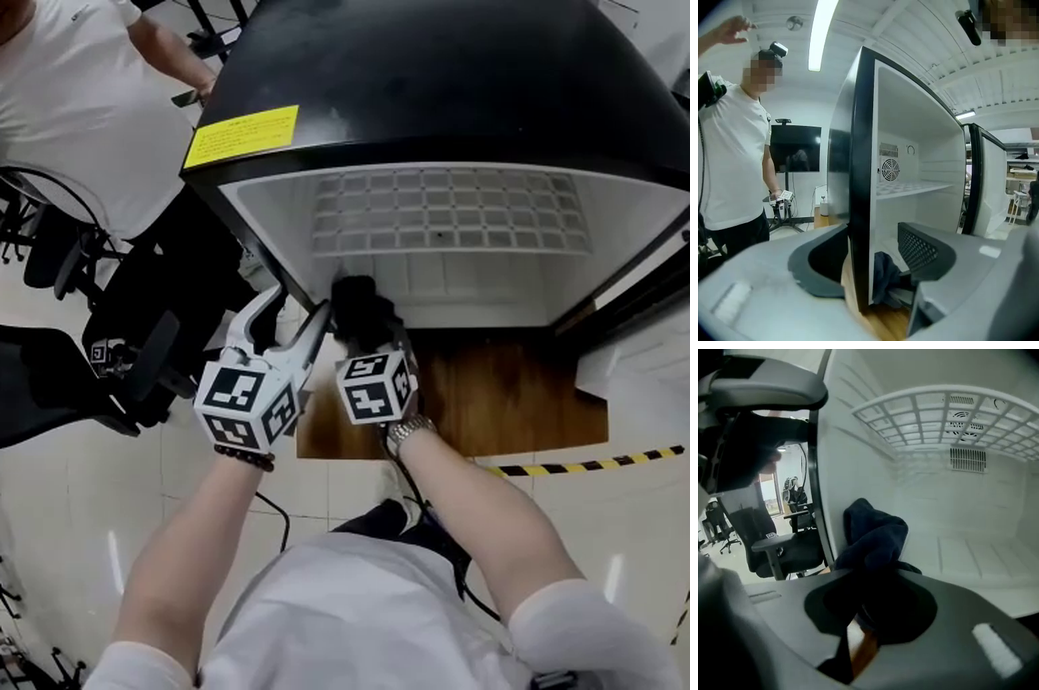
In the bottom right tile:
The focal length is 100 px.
What's the camera's distance to the point at <874, 560>? Report lengths in mm.
Answer:
Around 88 mm.
Any idea how far the point at <958, 573> is from the point at <942, 544>? Report lengths in mm.
Answer:
About 75 mm apart.
Report the depth value at the point at <879, 428>. Report lengths in mm.
Answer:
The camera is 131 mm from the point at <879, 428>.
For this image, determine the depth of the point at <930, 438>. Report lengths in mm.
Answer:
140 mm from the camera.
